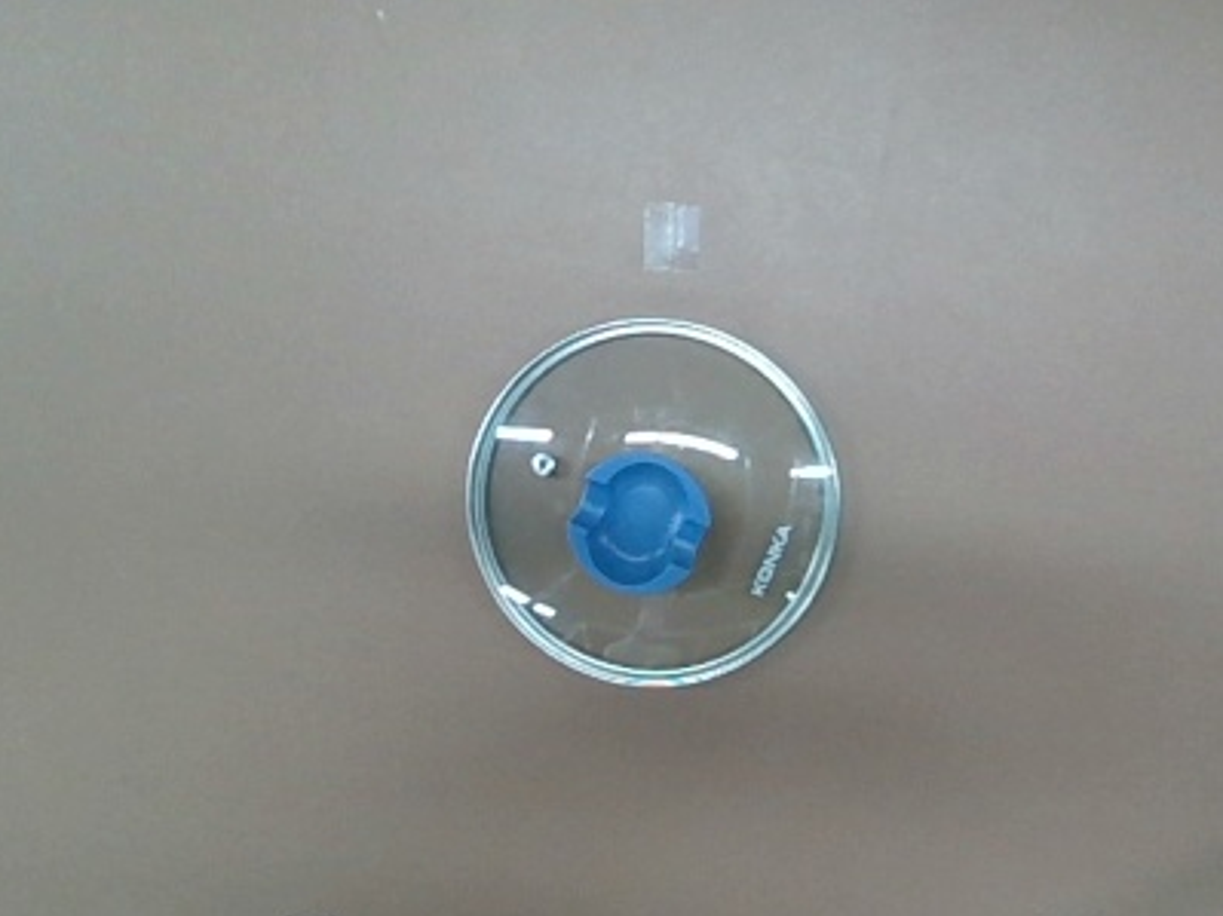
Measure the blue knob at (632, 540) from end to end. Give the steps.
Real size ≈ 6.1 cm
Opposite edges: (615, 590), (663, 457)
Size in the image = √((663 − 615)² + (590 − 457)²) = 141 px
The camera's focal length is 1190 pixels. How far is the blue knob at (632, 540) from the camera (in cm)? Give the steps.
Distance from the camera = focal length × real size ÷ size in the image = 1190 × 6.1 ÷ 141 = 51.5 cm
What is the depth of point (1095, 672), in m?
0.56
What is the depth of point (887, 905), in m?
0.58
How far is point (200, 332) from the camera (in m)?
0.54
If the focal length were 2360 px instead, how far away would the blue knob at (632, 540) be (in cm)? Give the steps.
Distance from the camera = focal length × real size ÷ size in the image = 2360 × 6.1 ÷ 141 = 102.1 cm
